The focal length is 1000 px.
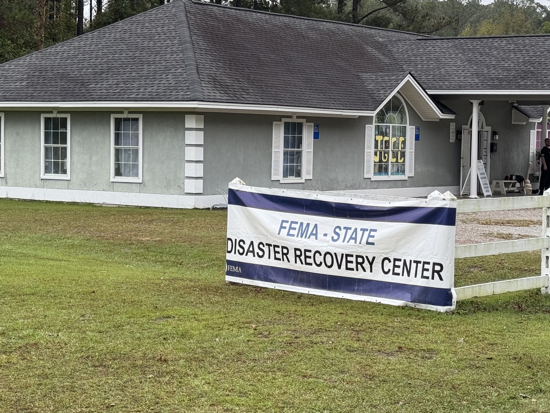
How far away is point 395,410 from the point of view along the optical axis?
6.72 m

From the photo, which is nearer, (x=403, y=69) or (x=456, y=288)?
(x=456, y=288)

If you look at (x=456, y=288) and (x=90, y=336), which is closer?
(x=90, y=336)

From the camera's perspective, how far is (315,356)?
322 inches

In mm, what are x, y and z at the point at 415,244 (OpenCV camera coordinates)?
(1481, 400, 10495)

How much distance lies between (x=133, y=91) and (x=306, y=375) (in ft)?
54.9

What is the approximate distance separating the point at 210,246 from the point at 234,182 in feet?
12.5

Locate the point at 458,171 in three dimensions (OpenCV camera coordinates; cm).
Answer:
(591, -113, 3183)

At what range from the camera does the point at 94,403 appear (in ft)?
21.8

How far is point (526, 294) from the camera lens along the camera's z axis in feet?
38.5

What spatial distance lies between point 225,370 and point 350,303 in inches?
142

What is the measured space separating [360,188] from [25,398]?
841 inches

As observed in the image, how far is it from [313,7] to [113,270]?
37501 millimetres

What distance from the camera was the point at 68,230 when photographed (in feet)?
59.4

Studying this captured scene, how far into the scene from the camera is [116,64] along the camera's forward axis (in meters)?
25.5

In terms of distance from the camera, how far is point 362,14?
58.3m

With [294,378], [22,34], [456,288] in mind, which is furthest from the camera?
[22,34]

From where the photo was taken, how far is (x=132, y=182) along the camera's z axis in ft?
78.9

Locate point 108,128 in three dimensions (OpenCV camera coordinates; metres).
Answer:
(-4.04, -1.90, 24.34)

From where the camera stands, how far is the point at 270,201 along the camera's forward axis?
1178 cm

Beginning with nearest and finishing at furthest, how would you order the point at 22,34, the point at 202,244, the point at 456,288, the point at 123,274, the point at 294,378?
the point at 294,378 → the point at 456,288 → the point at 123,274 → the point at 202,244 → the point at 22,34

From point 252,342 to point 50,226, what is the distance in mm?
10828

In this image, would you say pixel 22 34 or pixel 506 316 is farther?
pixel 22 34
